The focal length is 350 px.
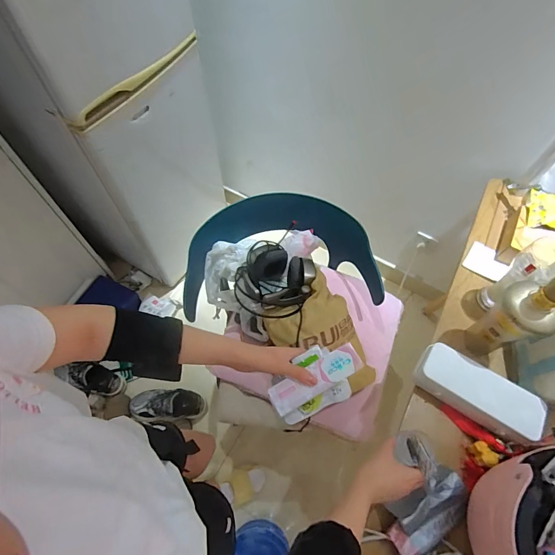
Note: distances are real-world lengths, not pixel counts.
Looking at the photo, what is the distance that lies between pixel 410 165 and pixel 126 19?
958 mm

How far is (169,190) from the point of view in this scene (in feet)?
5.65

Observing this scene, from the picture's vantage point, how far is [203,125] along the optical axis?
1455 mm

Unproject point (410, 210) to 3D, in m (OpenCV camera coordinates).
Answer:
(0.511, -0.258, 1.349)

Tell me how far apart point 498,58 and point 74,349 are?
42.65 inches

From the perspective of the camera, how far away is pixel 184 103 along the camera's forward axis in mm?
1350

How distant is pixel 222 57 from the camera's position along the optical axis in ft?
3.83

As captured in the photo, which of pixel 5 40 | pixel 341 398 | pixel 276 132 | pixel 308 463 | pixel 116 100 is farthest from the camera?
pixel 276 132

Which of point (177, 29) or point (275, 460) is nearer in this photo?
point (177, 29)

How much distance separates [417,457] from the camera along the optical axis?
0.55 m

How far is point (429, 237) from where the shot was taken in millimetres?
1337

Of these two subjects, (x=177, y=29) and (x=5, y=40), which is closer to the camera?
(x=5, y=40)

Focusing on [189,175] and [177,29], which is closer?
[177,29]

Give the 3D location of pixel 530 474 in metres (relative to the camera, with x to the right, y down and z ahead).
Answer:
(0.342, 0.266, 0.474)

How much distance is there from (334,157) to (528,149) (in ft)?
2.41

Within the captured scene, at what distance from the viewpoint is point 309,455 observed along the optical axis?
4.257 feet

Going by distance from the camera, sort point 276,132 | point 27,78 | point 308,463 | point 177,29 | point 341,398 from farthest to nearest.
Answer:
point 276,132 → point 308,463 → point 177,29 → point 27,78 → point 341,398

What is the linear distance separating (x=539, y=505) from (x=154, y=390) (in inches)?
47.55

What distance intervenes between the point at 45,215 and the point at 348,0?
1.12m

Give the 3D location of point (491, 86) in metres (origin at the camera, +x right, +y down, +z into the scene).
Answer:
(0.561, -0.499, 0.918)

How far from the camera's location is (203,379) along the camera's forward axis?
4.416 ft

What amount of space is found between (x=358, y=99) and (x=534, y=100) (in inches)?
23.41

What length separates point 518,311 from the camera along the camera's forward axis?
57.6 cm
